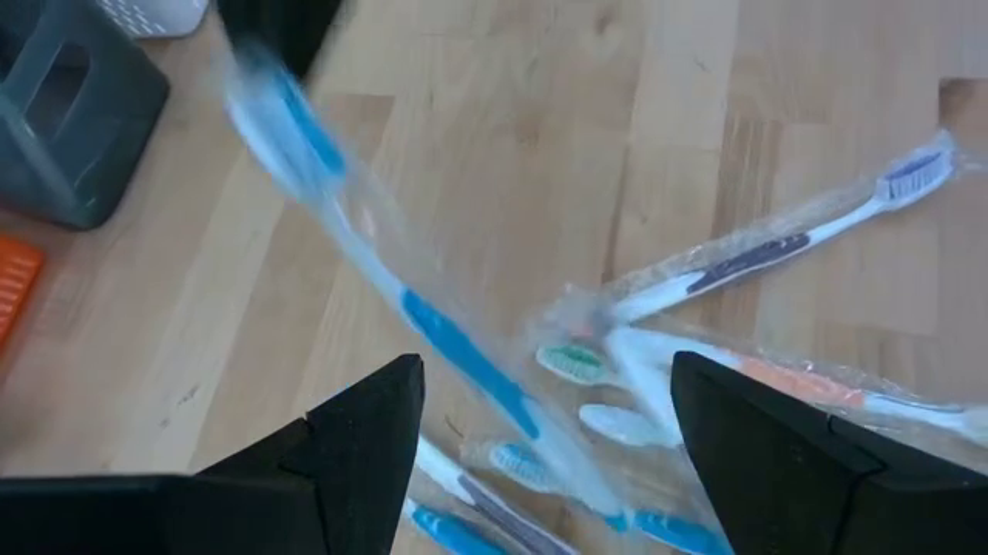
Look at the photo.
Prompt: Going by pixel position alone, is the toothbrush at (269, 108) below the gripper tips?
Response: no

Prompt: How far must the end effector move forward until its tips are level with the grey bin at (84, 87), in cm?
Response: 20.2cm

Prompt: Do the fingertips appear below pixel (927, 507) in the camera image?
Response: no

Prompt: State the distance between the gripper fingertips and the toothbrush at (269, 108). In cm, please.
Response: 8.9cm

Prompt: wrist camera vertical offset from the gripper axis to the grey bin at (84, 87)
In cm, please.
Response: 6.4cm up

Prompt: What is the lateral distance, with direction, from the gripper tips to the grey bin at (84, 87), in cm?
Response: 24.4cm left

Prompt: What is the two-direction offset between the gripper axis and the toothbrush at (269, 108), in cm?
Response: 6.5cm left and 5.4cm up

